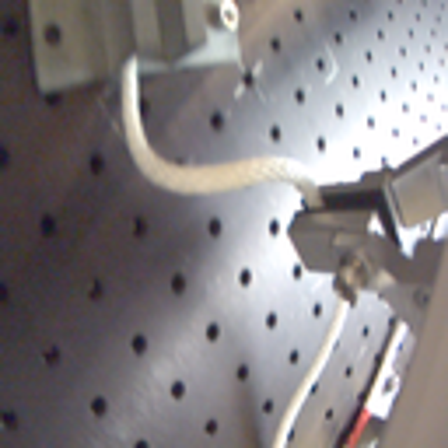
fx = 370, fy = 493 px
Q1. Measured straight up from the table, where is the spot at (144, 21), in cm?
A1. 2.9 cm

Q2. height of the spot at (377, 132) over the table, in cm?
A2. 0.0 cm

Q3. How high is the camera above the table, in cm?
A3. 13.4 cm

